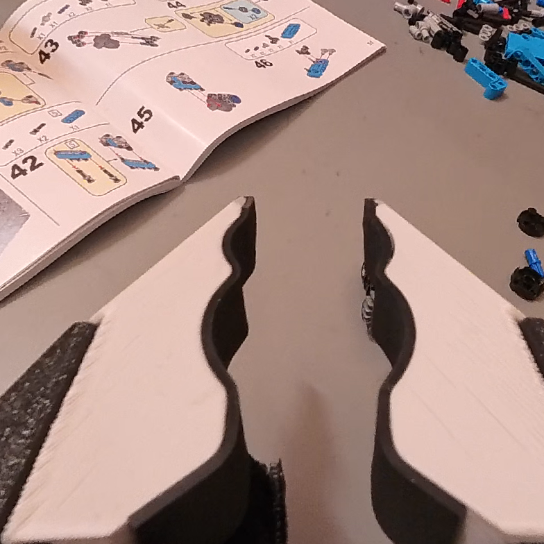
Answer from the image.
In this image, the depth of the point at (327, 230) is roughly 25.2 cm.
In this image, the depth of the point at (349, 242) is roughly 25.0 cm.
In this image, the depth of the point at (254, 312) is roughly 22.1 cm.
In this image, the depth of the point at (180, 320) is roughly 9.5 cm.
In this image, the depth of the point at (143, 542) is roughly 6.6 cm.
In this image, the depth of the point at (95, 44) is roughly 27.6 cm.
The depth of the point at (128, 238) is 23.2 cm.
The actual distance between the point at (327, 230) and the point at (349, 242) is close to 1.1 cm.
